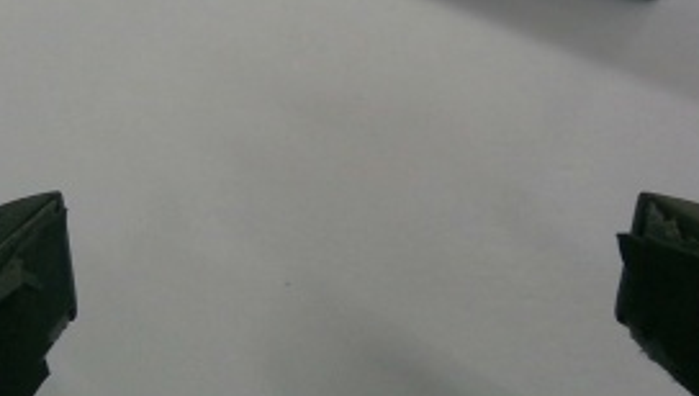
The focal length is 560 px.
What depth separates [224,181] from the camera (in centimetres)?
16.8

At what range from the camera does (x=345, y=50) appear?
20.0 cm

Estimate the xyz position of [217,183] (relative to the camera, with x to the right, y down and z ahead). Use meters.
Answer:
(-0.041, -0.004, 0.168)

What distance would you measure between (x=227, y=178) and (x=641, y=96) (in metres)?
0.14

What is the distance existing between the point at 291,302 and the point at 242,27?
0.11 m

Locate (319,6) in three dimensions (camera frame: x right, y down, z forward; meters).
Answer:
(-0.012, -0.074, 0.213)

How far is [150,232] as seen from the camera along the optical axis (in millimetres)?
158

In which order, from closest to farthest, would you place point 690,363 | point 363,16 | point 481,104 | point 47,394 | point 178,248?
point 690,363 < point 47,394 < point 178,248 < point 481,104 < point 363,16

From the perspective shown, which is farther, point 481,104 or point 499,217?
point 481,104

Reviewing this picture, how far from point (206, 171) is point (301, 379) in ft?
0.23

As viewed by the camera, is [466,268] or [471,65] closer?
[466,268]

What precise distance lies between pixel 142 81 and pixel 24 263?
0.13m

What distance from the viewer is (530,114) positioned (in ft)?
0.61

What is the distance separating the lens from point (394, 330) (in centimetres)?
14.7

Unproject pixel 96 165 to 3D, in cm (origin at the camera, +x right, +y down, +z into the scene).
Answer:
(-8.0, -1.0, 16.9)

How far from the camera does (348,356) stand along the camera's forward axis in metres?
0.14

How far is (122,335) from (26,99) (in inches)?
3.78

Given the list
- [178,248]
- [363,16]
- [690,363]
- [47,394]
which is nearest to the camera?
[690,363]

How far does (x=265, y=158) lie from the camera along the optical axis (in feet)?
0.57

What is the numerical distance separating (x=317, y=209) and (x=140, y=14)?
11.1cm

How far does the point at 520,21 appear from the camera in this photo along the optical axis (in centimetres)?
21.2

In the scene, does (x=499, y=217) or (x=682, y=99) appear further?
(x=682, y=99)

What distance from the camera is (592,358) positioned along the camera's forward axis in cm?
14.6
